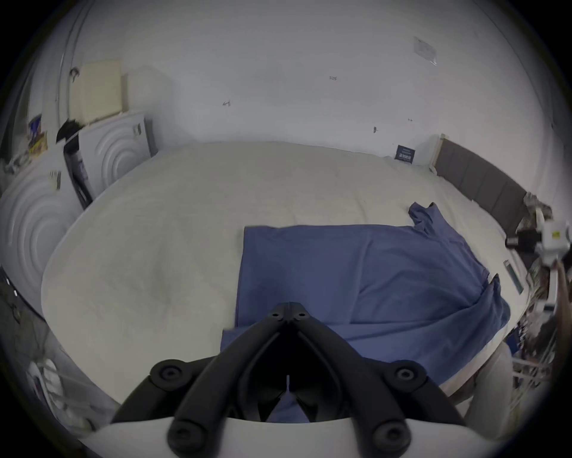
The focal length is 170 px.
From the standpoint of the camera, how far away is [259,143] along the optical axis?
87.3 centimetres

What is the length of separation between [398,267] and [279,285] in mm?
233

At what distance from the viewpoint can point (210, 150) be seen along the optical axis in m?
0.74

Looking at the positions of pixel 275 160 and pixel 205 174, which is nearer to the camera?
pixel 205 174

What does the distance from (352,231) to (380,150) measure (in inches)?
39.95

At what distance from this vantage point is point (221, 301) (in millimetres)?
222

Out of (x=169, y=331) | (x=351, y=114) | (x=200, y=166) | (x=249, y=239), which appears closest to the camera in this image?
(x=169, y=331)

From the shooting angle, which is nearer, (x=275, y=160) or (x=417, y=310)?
(x=417, y=310)

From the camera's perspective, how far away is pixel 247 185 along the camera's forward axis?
464mm

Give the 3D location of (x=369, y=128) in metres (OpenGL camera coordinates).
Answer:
(0.555, 0.672, -0.916)

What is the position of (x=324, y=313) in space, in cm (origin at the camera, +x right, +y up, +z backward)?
(5.4, -11.9, -21.9)

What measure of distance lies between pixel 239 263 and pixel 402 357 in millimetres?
298

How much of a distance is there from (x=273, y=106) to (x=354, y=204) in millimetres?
854

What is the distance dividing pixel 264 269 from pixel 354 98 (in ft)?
3.70

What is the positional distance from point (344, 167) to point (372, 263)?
1.674 feet

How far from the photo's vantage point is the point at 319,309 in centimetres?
22.2

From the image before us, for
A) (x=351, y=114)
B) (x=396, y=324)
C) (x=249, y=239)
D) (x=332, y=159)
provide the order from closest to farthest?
(x=396, y=324), (x=249, y=239), (x=332, y=159), (x=351, y=114)

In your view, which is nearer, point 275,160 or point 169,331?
point 169,331

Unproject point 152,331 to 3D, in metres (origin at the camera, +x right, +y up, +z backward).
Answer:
(-0.194, -0.148, -0.167)

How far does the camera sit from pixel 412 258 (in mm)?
298

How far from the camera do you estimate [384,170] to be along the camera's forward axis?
71.1cm

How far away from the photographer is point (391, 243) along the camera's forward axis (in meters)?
0.33

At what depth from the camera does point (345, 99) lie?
81.0 cm
